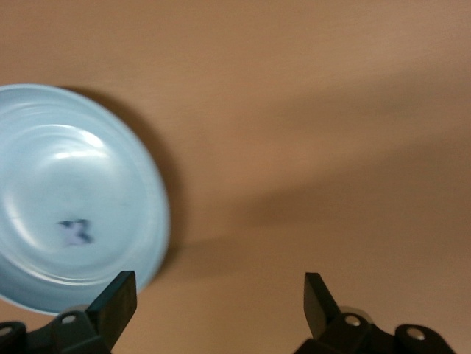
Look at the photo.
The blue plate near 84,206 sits 15.8 centimetres from the gripper's fingertips.
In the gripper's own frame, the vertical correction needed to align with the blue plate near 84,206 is 3.1 centimetres up.
